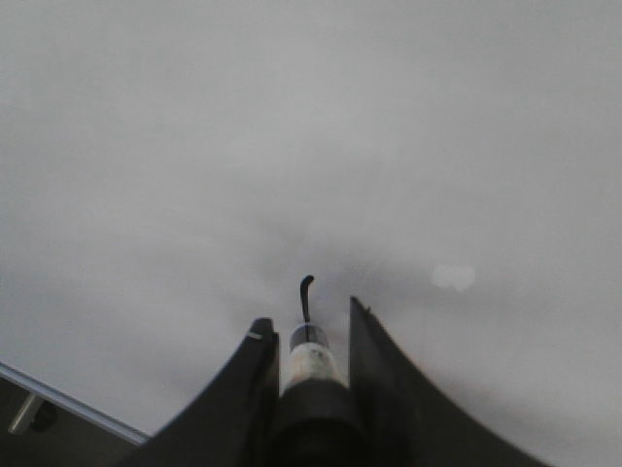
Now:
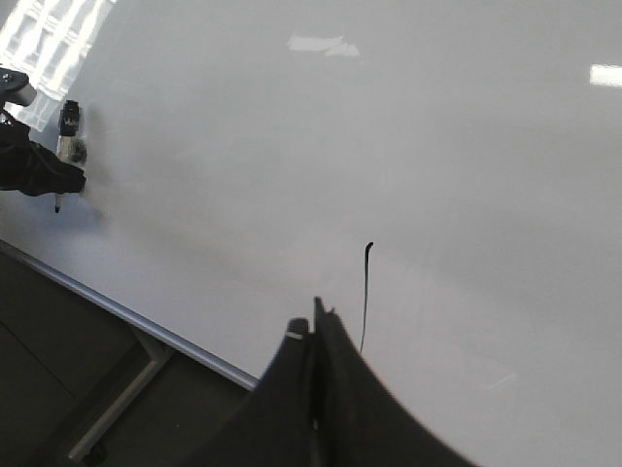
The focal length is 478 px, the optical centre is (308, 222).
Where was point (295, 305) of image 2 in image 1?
[191, 362]
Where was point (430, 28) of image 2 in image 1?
out of view
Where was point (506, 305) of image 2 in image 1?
[584, 399]
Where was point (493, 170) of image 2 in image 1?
[574, 136]
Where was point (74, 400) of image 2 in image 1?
out of view
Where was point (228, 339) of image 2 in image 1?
[106, 394]
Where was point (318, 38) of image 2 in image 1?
out of view
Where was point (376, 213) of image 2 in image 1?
[302, 225]
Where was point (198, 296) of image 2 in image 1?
[43, 337]
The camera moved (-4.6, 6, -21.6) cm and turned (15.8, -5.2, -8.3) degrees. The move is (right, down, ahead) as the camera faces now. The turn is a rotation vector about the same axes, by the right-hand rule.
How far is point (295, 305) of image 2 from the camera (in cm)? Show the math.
In image 1: (191, 362)
Lens distortion: small
With the camera's turn undone = (191, 362) rotated by (-15.8, 5.2, 8.3) degrees = (194, 498)
Parallax in y = 498 - 305 = 193 px
Pixels from centre = 498 - 222 = 276 px
Depth = (focal length * move down - pixels from centre * move ahead) / parallax = (478 * 6 - 276 * (-21.6)) / 193 = (2868 - (-5961.6)) / 193 = 8829.6 / 193 = 45.7 cm
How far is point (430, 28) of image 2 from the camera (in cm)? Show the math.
In image 1: out of view, so can't triangulate
Estimated depth ≈ 34.8 cm
